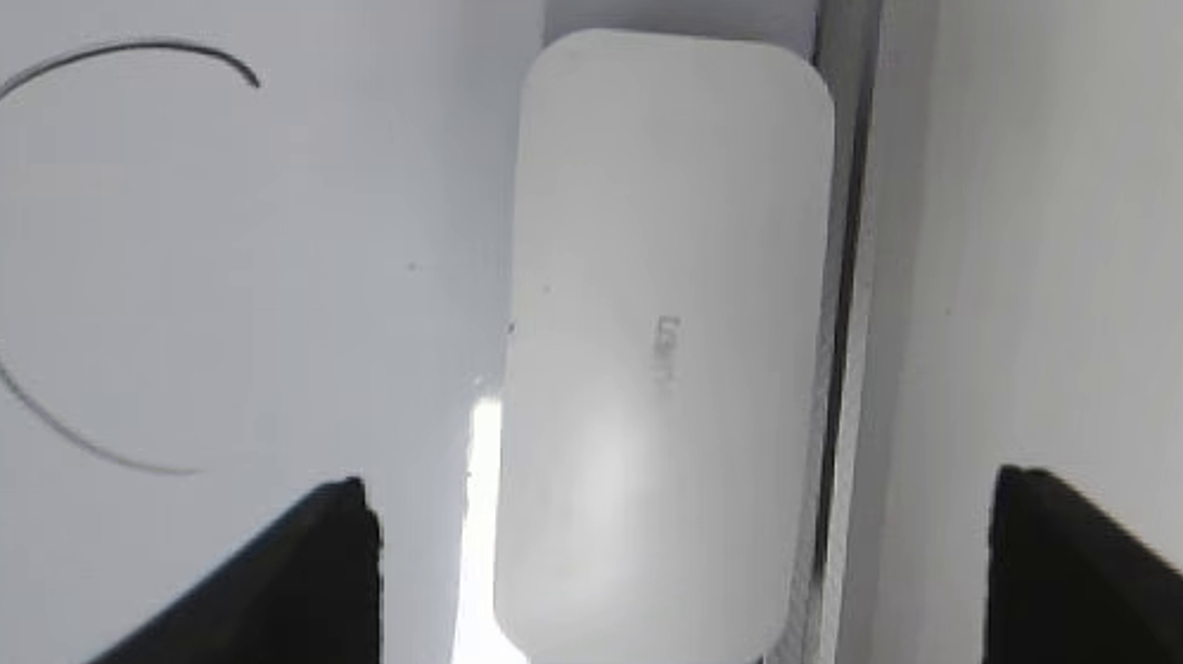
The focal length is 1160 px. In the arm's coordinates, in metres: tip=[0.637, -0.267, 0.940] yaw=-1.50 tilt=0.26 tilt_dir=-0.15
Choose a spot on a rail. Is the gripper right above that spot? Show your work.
Rail: at (854, 141)
Spot straight below the gripper: (634, 324)
Gap right in the image ≈ 0.047 m
Gap up in the image ≈ 0.039 m
Image right, in the arm's axes = (cos(yaw), sin(yaw)) = (cos(-1.50), sin(-1.50)) = (0.071, -0.997)
Image up, in the arm's axes = (-sin(yaw), cos(yaw)) = (0.997, 0.071)
Move = gap right * image right + gap up * image up = 0.047 * (0.071, -0.997) + 0.039 * (0.997, 0.071) = (0.042, -0.044) m
Target = tip + move = (0.637, -0.267) + (0.042, -0.044) = (0.679, -0.311) m
Length of the move = sqrt(0.042^2 + (-0.044)^2) = 0.061 m
Lined up (within 0.02 m)? 0.061 >= 0.02, so no
